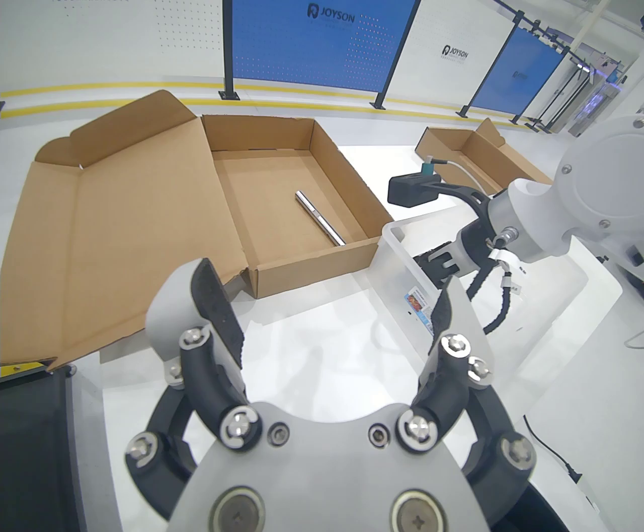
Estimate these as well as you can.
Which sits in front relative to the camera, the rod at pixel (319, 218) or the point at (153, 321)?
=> the point at (153, 321)
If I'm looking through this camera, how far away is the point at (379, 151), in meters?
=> 0.613 m
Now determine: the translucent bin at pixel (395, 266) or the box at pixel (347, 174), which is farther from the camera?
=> the box
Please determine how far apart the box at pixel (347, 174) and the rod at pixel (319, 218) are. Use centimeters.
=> 10.4 cm
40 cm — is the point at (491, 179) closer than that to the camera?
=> no
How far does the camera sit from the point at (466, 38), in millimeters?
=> 2148 mm
